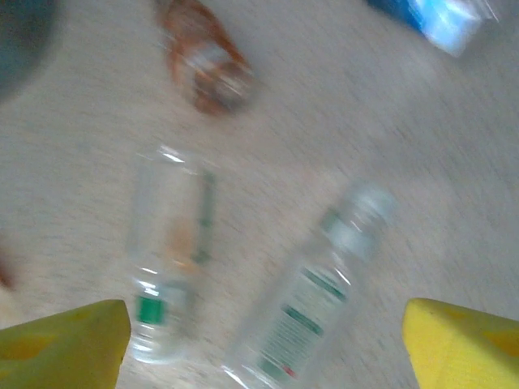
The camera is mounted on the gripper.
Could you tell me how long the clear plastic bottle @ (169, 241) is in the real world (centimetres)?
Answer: 17.7
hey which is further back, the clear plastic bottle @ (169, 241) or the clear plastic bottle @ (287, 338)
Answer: clear plastic bottle @ (169, 241)
